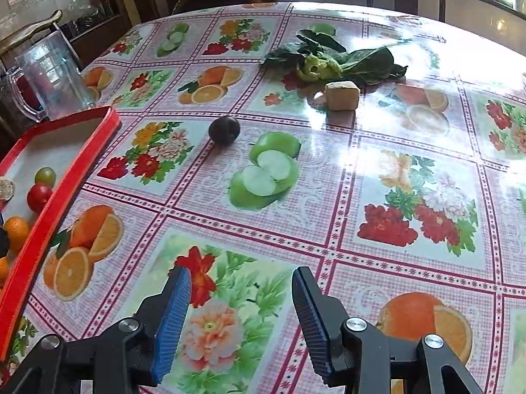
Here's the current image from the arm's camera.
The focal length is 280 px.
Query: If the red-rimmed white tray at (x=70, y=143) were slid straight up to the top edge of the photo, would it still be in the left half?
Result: yes
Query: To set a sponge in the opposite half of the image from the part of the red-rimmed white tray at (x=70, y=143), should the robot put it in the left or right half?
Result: right
